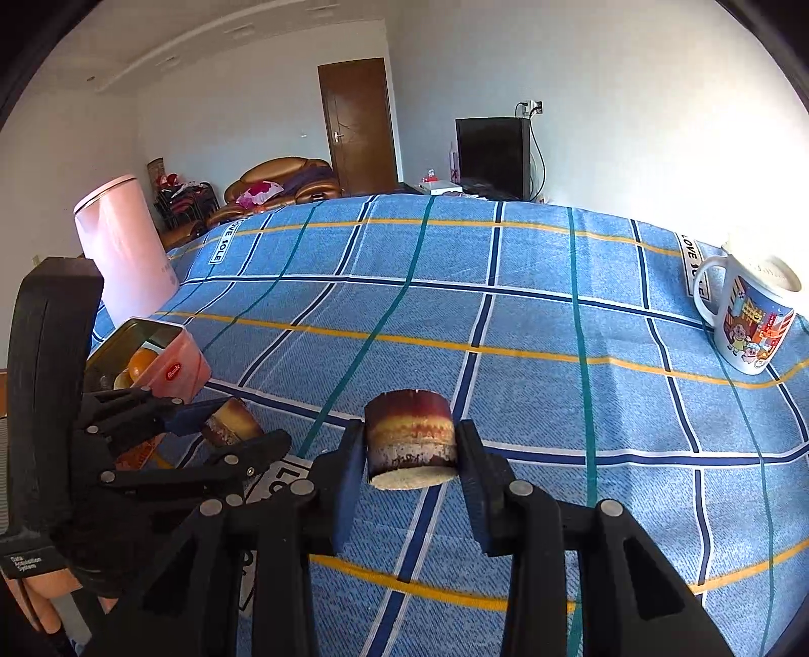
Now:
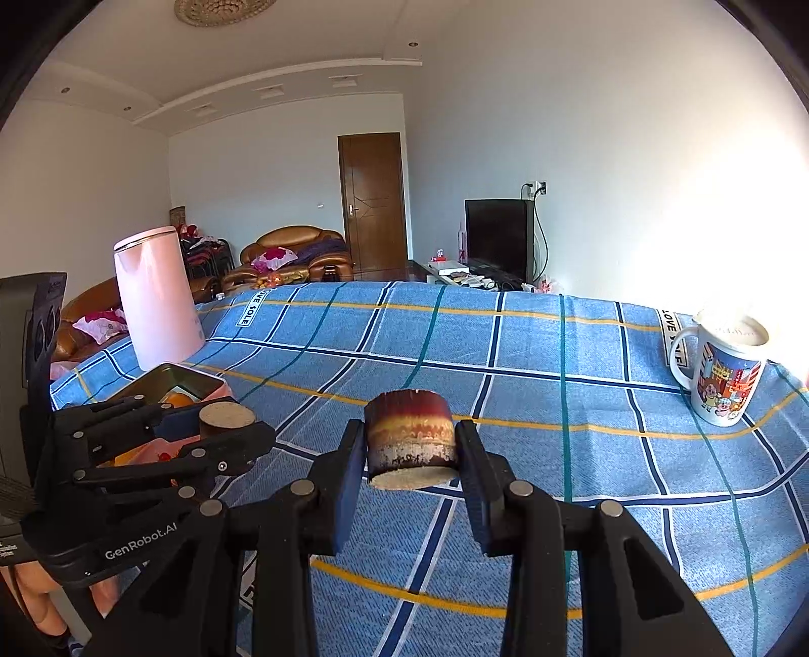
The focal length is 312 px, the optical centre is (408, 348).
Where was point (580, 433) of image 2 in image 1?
[600, 367]
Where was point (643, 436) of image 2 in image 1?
[670, 376]
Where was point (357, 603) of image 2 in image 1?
[339, 595]
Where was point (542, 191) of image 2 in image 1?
[538, 110]
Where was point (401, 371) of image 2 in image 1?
[386, 293]
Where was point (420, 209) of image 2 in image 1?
[409, 132]
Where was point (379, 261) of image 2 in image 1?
[368, 184]
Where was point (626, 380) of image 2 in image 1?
[645, 308]
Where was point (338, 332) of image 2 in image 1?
[314, 255]
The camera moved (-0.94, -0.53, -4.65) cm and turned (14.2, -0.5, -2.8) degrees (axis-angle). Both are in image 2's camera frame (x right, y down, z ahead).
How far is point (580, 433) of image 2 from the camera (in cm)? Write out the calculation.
In image 1: (600, 367)
Lens distortion: too large to triangulate
Depth by eye ≈ 21.8 cm
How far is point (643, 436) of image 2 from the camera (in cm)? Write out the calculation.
In image 1: (670, 376)
Lens distortion: too large to triangulate
Depth by eye ≈ 20.2 cm
